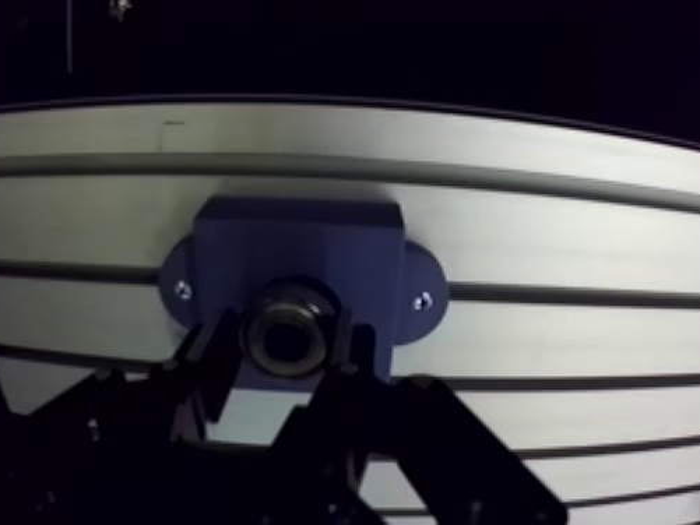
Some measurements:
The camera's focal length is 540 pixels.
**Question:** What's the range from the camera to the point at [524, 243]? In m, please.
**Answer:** About 0.213 m.

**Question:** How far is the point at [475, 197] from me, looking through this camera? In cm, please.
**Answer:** About 20.5 cm.

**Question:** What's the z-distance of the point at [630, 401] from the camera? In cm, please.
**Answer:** About 25.2 cm.

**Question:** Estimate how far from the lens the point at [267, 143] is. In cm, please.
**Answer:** About 19.6 cm.

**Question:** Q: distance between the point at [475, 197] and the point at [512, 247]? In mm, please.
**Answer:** About 28 mm.

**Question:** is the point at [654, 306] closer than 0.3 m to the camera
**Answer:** Yes.

